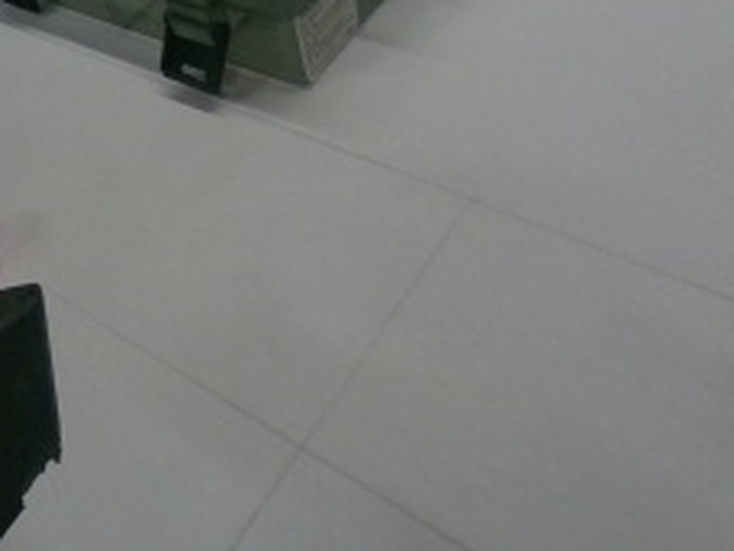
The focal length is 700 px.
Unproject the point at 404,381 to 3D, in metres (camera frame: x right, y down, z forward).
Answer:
(0.010, 0.029, 0.190)

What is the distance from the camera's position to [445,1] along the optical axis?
10.89 inches

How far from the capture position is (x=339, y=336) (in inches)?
7.88

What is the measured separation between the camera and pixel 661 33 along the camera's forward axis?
252mm

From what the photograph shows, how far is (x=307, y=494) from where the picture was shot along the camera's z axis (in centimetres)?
17.6

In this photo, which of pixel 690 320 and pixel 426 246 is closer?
pixel 690 320

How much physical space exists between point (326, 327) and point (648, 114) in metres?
0.13

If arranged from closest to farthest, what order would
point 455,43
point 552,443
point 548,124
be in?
point 552,443 → point 548,124 → point 455,43

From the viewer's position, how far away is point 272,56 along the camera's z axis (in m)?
0.25

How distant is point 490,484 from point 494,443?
0.01 m

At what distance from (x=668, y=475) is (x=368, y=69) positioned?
170 mm

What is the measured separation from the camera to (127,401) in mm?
197

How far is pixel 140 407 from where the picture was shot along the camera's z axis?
195mm

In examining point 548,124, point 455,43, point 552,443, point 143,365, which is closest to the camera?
point 552,443

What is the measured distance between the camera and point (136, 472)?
0.18 m

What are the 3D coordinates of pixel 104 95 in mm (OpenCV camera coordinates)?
(-104, -72, 272)

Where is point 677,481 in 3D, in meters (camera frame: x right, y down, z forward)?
(0.073, 0.048, 0.168)

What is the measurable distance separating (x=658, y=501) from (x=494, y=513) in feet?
0.12

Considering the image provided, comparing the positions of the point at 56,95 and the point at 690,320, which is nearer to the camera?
the point at 690,320

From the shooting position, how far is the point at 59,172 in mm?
252

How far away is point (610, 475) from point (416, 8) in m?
0.19

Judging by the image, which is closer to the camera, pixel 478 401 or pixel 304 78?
pixel 478 401

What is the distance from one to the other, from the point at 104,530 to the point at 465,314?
0.11 meters
